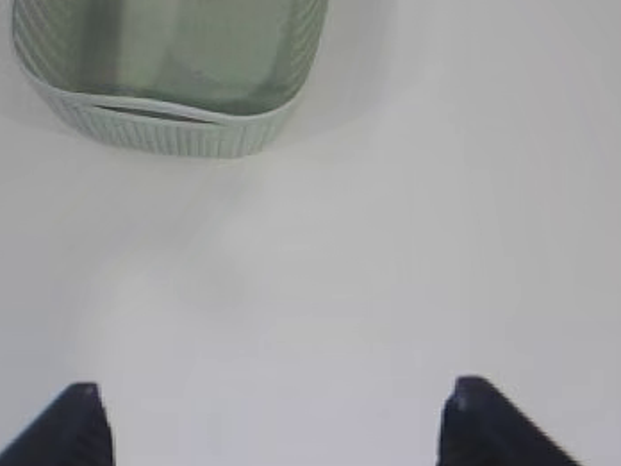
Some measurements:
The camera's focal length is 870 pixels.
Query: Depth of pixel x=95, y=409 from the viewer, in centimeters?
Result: 10.7 cm
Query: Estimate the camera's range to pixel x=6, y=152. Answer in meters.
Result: 0.490 m
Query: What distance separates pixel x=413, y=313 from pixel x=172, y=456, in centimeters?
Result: 15.1 cm
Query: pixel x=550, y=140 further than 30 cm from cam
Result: yes
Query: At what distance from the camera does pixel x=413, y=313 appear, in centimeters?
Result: 49.0 cm
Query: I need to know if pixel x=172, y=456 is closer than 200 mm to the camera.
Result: no
